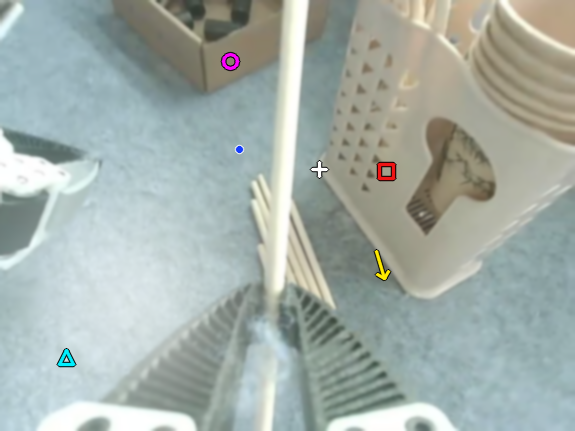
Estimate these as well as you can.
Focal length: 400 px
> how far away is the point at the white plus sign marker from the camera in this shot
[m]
0.329m
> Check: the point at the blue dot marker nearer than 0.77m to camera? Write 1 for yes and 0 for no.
1
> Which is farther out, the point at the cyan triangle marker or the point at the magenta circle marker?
The point at the magenta circle marker
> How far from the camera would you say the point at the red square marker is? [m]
0.256m
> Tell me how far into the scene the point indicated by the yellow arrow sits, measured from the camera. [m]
0.292m
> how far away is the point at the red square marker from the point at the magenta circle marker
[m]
0.177m
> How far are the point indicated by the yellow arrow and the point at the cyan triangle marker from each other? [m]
0.209m
